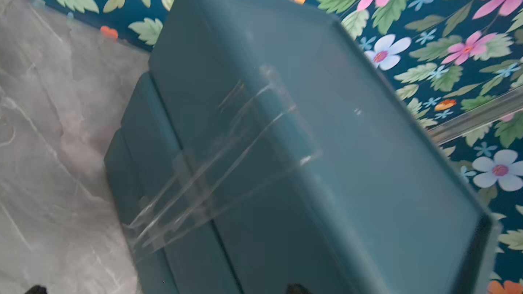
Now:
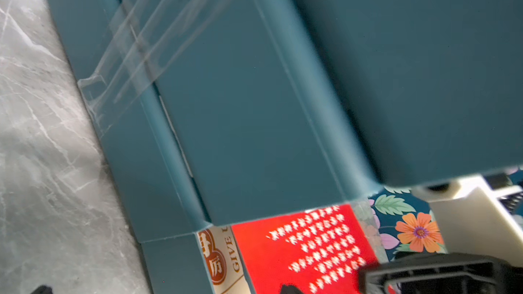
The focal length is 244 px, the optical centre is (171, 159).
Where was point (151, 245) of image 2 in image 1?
out of view
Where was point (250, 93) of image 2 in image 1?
[207, 279]
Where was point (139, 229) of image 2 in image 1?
out of view
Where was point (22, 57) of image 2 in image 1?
[86, 209]
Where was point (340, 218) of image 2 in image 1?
out of view
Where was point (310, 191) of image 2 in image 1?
out of view
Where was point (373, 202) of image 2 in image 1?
hidden
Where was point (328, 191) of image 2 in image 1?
out of view
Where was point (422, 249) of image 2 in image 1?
out of view
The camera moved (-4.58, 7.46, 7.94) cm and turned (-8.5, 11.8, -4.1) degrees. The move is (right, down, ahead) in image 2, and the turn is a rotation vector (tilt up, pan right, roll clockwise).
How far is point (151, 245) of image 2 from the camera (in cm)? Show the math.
In image 1: out of view, so can't triangulate
Estimated depth ~ 17.1 cm
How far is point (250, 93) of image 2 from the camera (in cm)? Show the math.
In image 1: (207, 279)
Lens distortion: small, but non-square pixels can throw off triangulation
Estimated depth ~ 9.4 cm
